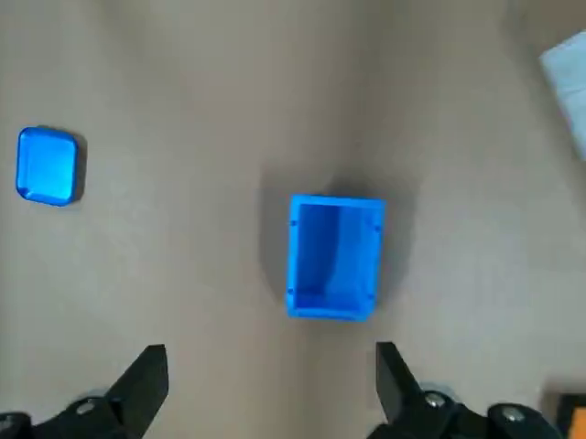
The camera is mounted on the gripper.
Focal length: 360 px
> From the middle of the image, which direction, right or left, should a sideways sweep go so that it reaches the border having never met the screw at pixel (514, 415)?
left
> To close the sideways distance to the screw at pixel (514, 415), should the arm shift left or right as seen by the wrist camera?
right
